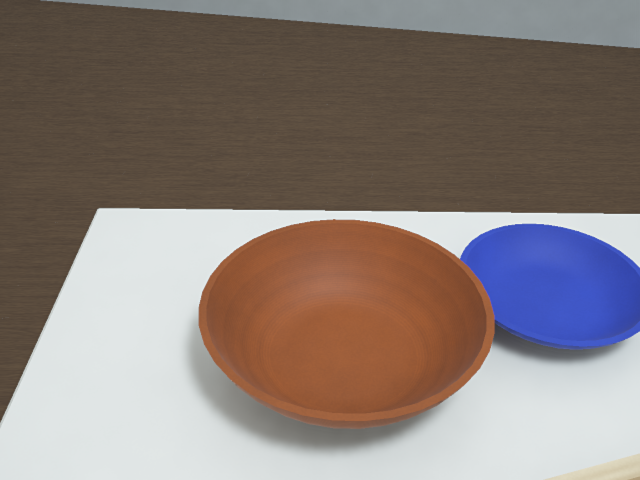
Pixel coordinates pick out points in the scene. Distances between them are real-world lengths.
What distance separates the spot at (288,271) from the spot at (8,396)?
A straight line from the spot at (288,271) to the spot at (8,396) would be 91.9 cm long.
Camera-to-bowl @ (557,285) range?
Judging by eye, the bowl @ (557,285) is 31.9 cm from the camera.
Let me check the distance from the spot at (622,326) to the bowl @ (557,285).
The segment joining the spot at (622,326) and the bowl @ (557,285) has a length of 3.7 cm.
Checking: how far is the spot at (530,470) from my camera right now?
From the lens, the spot at (530,470) is about 24.3 cm away.
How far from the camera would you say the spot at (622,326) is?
The range from the camera to the spot at (622,326) is 28.9 cm.
